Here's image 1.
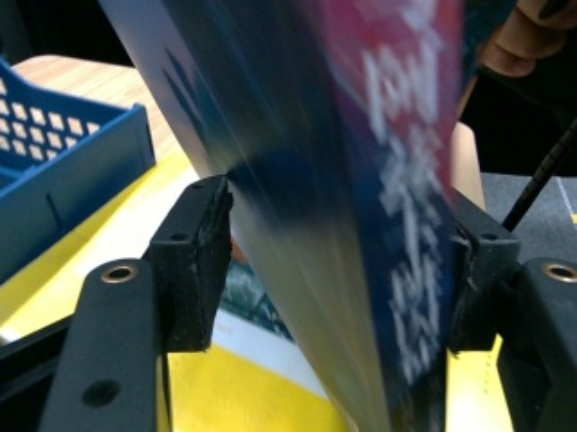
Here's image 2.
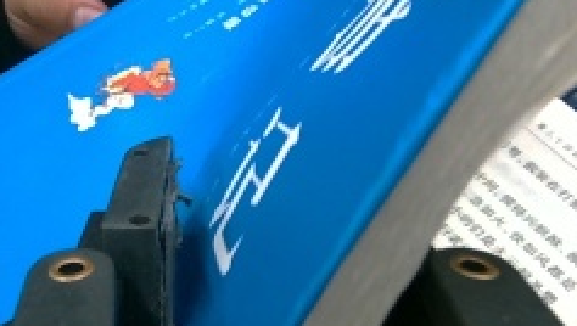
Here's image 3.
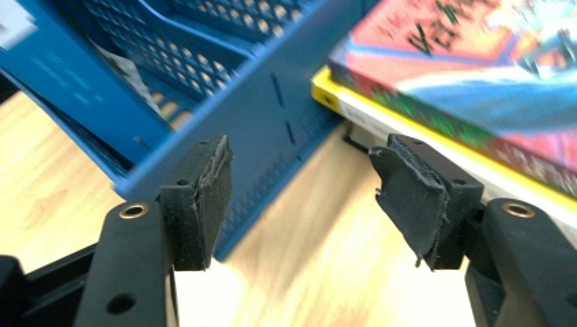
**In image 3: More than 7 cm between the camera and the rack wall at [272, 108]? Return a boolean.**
true

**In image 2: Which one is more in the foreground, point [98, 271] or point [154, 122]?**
point [98, 271]

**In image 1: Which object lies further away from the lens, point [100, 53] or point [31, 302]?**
point [100, 53]

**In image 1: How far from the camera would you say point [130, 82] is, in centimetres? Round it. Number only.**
50

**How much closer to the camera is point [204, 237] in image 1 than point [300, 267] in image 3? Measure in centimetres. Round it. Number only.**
9

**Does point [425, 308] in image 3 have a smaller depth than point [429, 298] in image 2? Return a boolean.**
false

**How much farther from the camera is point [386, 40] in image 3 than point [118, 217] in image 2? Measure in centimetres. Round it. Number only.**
8

